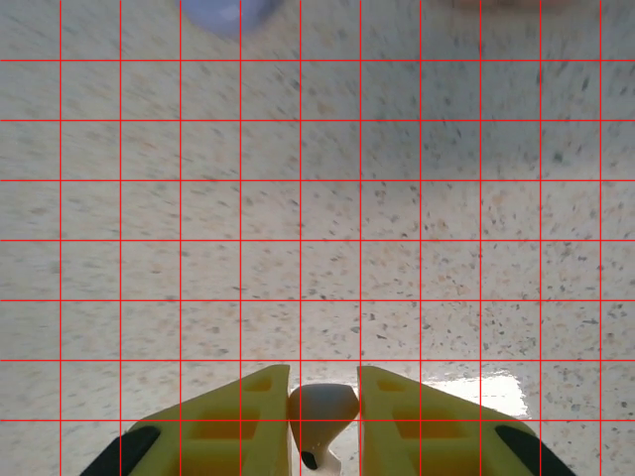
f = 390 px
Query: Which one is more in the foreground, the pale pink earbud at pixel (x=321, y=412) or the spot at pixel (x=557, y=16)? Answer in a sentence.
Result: Out of the pale pink earbud at pixel (x=321, y=412) and the spot at pixel (x=557, y=16), closest to the camera is the pale pink earbud at pixel (x=321, y=412).
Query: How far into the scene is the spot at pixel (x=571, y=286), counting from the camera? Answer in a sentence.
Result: The spot at pixel (x=571, y=286) is at a depth of 6.2 inches.
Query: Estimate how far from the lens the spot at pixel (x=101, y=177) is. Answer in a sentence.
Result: The distance between the lens and the spot at pixel (x=101, y=177) is 7.9 inches.
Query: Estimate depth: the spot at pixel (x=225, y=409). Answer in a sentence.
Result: Measured from the camera, the spot at pixel (x=225, y=409) is 2.8 inches away.
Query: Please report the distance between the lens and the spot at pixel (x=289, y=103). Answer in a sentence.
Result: Looking through the camera, the spot at pixel (x=289, y=103) is about 6.8 inches away.
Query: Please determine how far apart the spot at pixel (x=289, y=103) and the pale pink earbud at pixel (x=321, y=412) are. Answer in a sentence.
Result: The distance of the spot at pixel (x=289, y=103) from the pale pink earbud at pixel (x=321, y=412) is about 5.3 inches.
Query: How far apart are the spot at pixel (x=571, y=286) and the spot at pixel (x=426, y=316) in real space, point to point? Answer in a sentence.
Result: The distance separating the spot at pixel (x=571, y=286) and the spot at pixel (x=426, y=316) is roughly 2.3 inches.
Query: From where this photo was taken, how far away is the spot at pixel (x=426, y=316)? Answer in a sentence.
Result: From the lens, the spot at pixel (x=426, y=316) is about 6.8 inches away.
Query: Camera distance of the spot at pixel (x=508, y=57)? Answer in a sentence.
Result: In this image, the depth of the spot at pixel (x=508, y=57) is roughly 5.9 inches.
